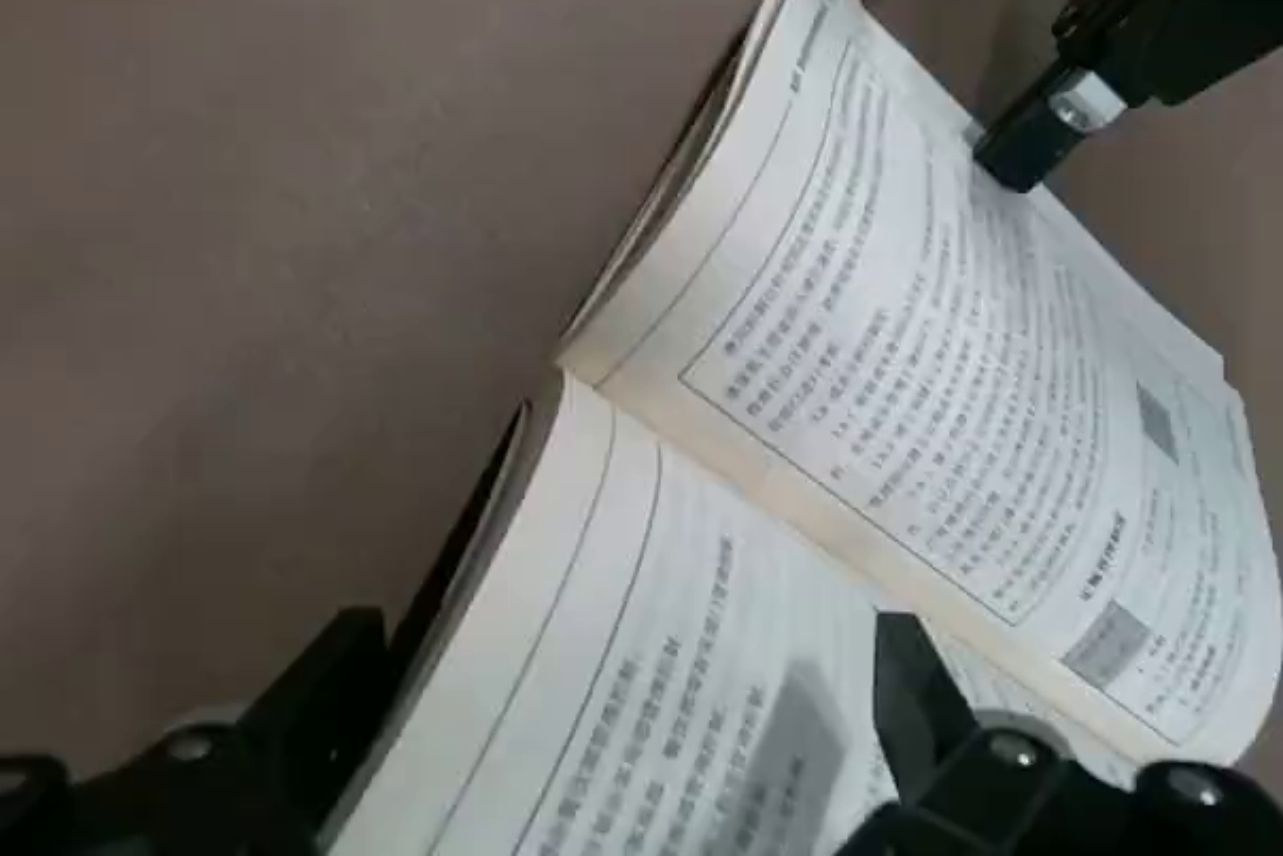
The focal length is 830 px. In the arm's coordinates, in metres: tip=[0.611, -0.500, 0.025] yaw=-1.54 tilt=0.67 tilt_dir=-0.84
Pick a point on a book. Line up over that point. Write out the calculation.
Book: at (954, 370)
Going straight down, the gripper lands at: (637, 624)
Error right in the image ≈ 0.085 m
Error up in the image ≈ 0.059 m
Image right, in the arm's axes = (cos(yaw), sin(yaw)) = (cos(-1.54), sin(-1.54)) = (0.031, -1.000)
Image up, in the arm's axes = (-sin(yaw), cos(yaw)) = (1.000, 0.031)
Move = error right * image right + error up * image up = 0.085 * (0.031, -1.000) + 0.059 * (1.000, 0.031) = (0.062, -0.083) m
New position = tip + move = (0.611, -0.500) + (0.062, -0.083) = (0.673, -0.583) m
Distance to move = sqrt(0.062^2 + (-0.083)^2) = 0.104 m
Lined up to begin with (within 0.02 m)? 0.104 >= 0.02, so no
